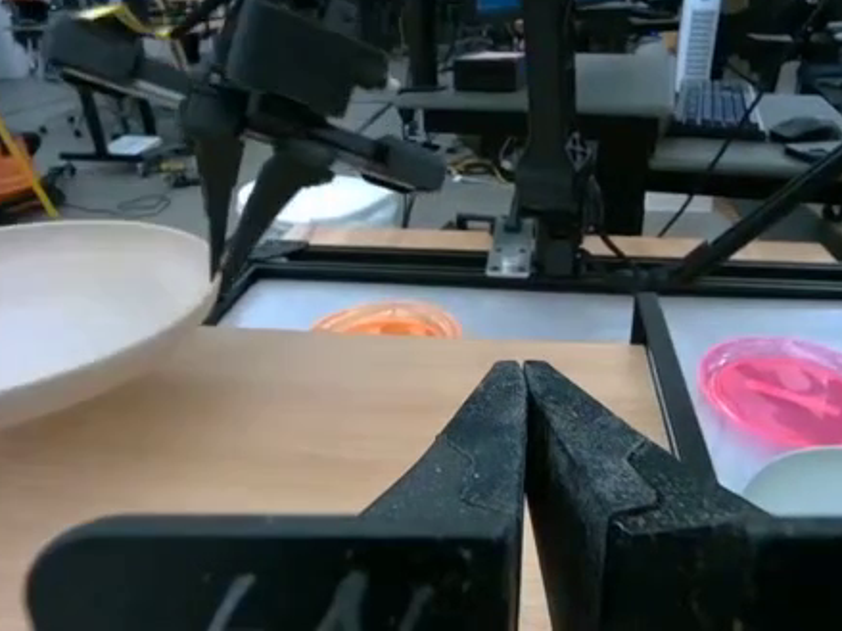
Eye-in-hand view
Expressed in the hand's own frame, the displacement to the pale plate at 821,480 is 0.233 m right, 0.212 m down and 0.260 m forward.
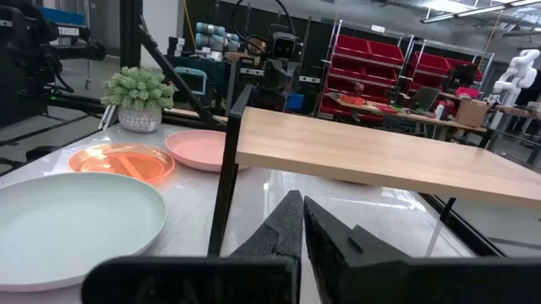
Expressed in the hand's own frame, the displacement to the pale plate at 81,219 is 0.239 m left, 0.133 m down and 0.183 m forward.
